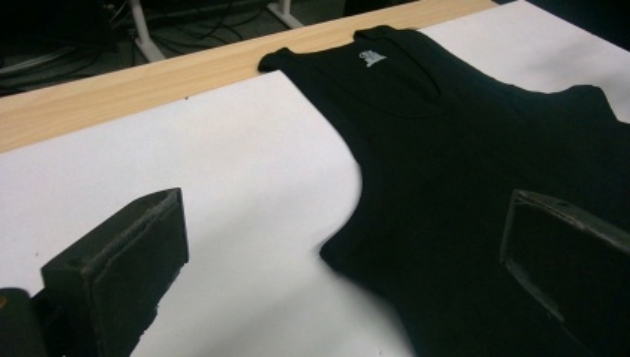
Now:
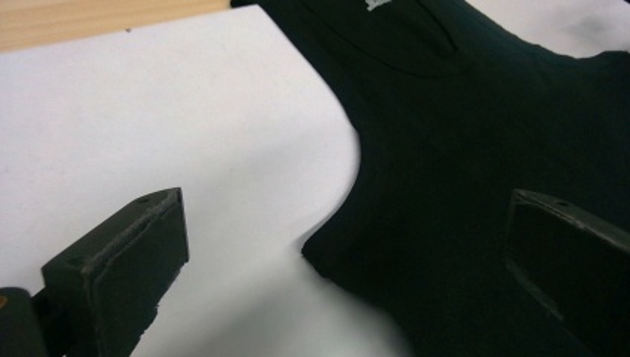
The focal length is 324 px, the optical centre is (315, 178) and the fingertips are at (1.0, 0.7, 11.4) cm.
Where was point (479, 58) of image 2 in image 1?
[460, 100]
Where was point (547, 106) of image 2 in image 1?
[519, 136]
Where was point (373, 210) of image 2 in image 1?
[373, 222]
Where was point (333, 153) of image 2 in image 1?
[341, 182]
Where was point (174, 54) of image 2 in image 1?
[220, 114]
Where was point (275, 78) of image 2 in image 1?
[295, 127]
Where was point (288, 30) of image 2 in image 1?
[304, 89]
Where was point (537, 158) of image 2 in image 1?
[508, 179]
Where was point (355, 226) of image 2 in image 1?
[359, 233]
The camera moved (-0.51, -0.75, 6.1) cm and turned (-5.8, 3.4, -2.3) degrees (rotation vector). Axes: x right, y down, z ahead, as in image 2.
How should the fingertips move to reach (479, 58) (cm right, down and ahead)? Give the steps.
Match in image 1: (460, 100)
Lens distortion: small
Corrected for the turn = (460, 100) rotated by (5.8, -3.4, 2.3) degrees = (445, 72)
Disparity in x = 445 - 479 = -34 px
Pixels from centre = 445 - 315 = 130 px
Depth = (focal length * move right - pixels from centre * move ahead) / disparity = (324 * (-0.51) - 130 * 6.1) / (-34) = (-165.24 - 793) / (-34) = -958.24 / (-34) = 28.2 cm
Right of the camera = (x - centre x) * depth / focal length = (479 - 315) * 28.2 / 324 = 14.3 cm
Down from the camera = (y - centre y) * depth / focal length = (58 - 178) * 28.2 / 324 = -10.4 cm
Offset = (right, down, depth) - fingertips = (14.3, -10.4, 28.2) - (1.0, 0.7, 11.4) = (13.3, -11.1, 16.8) cm
Between the fingers? no
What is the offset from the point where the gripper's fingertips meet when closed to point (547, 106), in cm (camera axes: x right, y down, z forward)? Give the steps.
Match in image 1: (519, 136)
Lens distortion: small
Corrected for the turn = (519, 136) rotated by (5.8, -3.4, 2.3) degrees = (498, 112)
Disparity in x = 498 - 547 = -49 px
Pixels from centre = 498 - 315 = 183 px
Depth = (focal length * move right - pixels from centre * move ahead) / disparity = (324 * (-0.51) - 183 * 6.1) / (-49) = (-165.24 - 1116.3) / (-49) = -1281.54 / (-49) = 26.2 cm
Right of the camera: about 19.1 cm
Down from the camera: about -5.9 cm
Offset = (right, down, depth) - fingertips = (19.1, -5.9, 26.2) - (1.0, 0.7, 11.4) = (18.1, -6.6, 14.8) cm
Between the fingers? no
